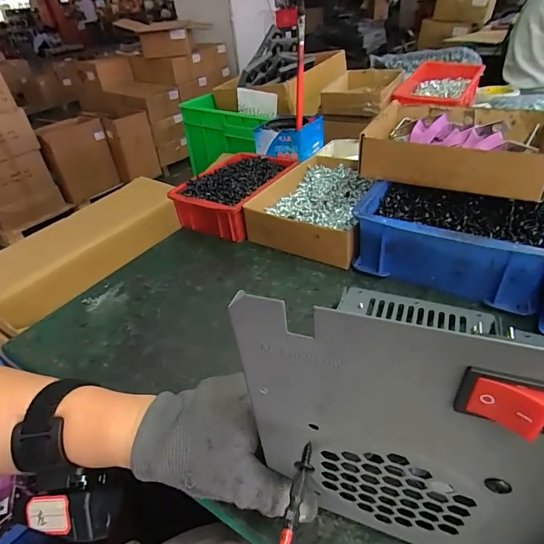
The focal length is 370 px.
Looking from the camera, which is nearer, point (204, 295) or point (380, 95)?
point (204, 295)

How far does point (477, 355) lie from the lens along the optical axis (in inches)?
4.68

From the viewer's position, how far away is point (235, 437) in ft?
0.752

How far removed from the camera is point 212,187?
570mm

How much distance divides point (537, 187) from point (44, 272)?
0.843 m

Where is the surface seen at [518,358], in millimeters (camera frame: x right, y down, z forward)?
(76, 27, 113)

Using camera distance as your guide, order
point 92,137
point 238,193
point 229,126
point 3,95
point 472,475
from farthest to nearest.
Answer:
point 92,137 → point 3,95 → point 229,126 → point 238,193 → point 472,475

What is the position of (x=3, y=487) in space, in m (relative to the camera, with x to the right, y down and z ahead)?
(-0.390, 0.312, 0.544)

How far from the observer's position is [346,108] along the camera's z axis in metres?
0.790

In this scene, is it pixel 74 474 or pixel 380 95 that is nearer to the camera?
pixel 74 474

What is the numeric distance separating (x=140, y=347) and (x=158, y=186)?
756 millimetres

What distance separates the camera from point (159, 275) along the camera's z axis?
49.9 centimetres

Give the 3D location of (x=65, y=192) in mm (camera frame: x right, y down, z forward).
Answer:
(-1285, -497, 2350)

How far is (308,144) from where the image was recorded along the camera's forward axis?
2.141 ft

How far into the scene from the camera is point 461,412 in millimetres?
136

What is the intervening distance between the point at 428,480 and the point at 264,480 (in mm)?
98

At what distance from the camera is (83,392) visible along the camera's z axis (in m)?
0.269

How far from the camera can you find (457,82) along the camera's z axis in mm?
837

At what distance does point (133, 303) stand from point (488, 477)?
1.319 ft

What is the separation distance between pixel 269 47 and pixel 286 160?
3.156ft

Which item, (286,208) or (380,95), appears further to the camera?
(380,95)

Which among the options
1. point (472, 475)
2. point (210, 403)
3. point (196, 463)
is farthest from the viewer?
point (210, 403)

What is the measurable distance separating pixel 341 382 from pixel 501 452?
6.7 cm
